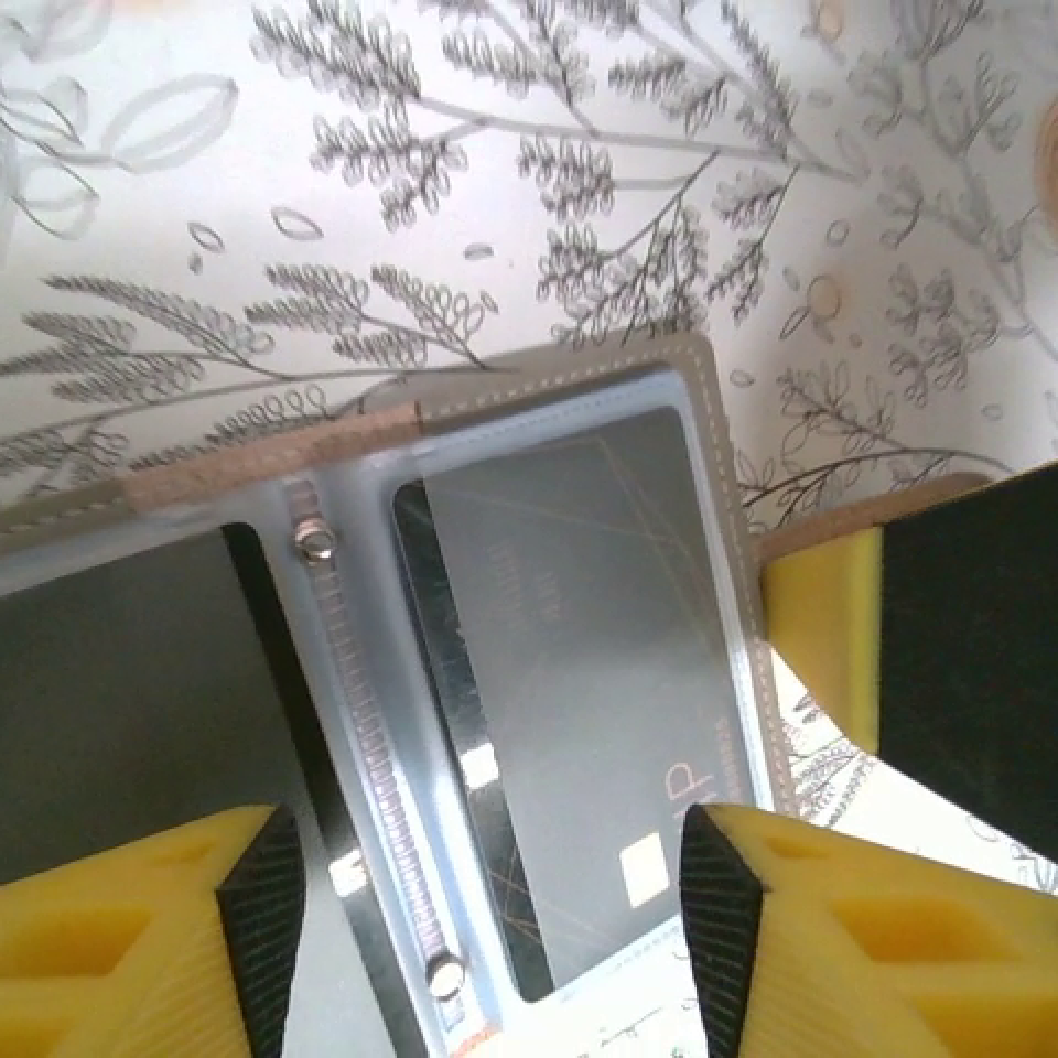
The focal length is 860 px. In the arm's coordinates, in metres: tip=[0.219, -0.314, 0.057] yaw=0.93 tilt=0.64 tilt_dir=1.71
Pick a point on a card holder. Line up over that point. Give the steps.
Card holder: pixel (71, 706)
Going straight down, the gripper lands at: (381, 769)
Gap right in the image ≈ -0.040 m
Gap up in the image ≈ 0.014 m
Image right, in the arm's axes = (cos(yaw), sin(yaw)) = (cos(0.93), sin(0.93)) = (0.598, 0.802)
Image up, in the arm's axes = (-sin(yaw), cos(yaw)) = (-0.802, 0.598)
Move = gap right × image right + gap up × image up = -0.040 × (0.598, 0.802) + 0.014 × (-0.802, 0.598) = (-0.035, -0.024) m
New position = tip + move = (0.219, -0.314) + (-0.035, -0.024) = (0.184, -0.338) m
Length of the move = √((-0.035)² + (-0.024)²) = 0.042 m
Lined up already (within 0.02 m)? 0.042 ≥ 0.02, so no
